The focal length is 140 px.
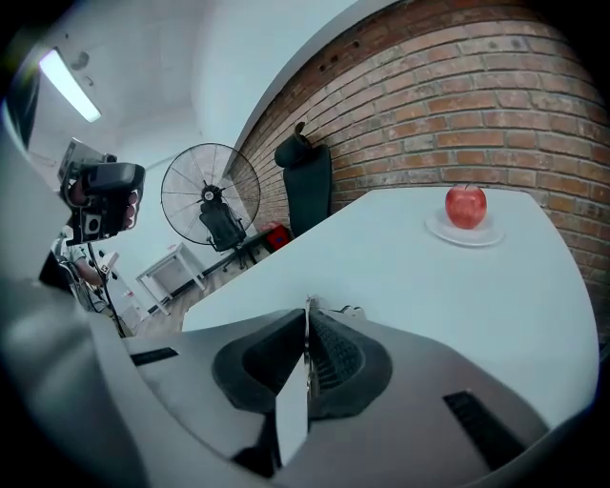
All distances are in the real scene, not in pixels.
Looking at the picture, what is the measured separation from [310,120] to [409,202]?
0.68 metres

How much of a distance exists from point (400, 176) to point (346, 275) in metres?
0.53

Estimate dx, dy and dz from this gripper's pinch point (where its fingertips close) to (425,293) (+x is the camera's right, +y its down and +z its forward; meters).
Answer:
(0.153, 0.010, 0.035)

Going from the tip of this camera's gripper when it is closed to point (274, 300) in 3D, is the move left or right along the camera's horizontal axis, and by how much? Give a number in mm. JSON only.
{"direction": "left", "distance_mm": 46}

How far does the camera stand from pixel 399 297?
0.15 m

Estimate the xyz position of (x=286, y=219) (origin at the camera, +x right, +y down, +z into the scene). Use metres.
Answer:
(-0.209, -0.235, 1.502)

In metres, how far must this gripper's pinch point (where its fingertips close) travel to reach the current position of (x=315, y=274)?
0.15

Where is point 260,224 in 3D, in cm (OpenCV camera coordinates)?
(-75.8, -29.0, 232.9)

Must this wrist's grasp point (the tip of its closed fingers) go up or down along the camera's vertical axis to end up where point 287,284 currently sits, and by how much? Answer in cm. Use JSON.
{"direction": "down", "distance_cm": 2.6}

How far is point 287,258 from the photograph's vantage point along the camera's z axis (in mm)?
347

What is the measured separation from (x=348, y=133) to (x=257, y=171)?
3.773 feet

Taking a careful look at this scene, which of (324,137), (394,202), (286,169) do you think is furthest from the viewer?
(286,169)

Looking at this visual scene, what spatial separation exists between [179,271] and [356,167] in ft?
10.73

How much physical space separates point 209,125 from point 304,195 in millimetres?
1942

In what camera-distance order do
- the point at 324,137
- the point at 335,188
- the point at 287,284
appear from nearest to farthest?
the point at 287,284 < the point at 324,137 < the point at 335,188

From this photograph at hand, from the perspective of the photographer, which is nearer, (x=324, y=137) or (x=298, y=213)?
(x=324, y=137)

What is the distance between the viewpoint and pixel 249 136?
3.854 feet

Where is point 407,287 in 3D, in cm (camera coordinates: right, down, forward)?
(13.1, 5.9, 16.0)

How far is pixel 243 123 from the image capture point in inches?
34.21

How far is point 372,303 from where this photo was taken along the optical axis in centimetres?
16.4

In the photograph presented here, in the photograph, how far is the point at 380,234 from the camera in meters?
0.29

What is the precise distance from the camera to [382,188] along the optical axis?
589 millimetres

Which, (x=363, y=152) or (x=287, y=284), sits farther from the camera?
(x=363, y=152)

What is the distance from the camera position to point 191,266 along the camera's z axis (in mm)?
2363

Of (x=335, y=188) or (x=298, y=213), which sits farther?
(x=298, y=213)

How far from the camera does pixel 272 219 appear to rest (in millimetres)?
1817

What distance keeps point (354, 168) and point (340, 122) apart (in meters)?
0.23
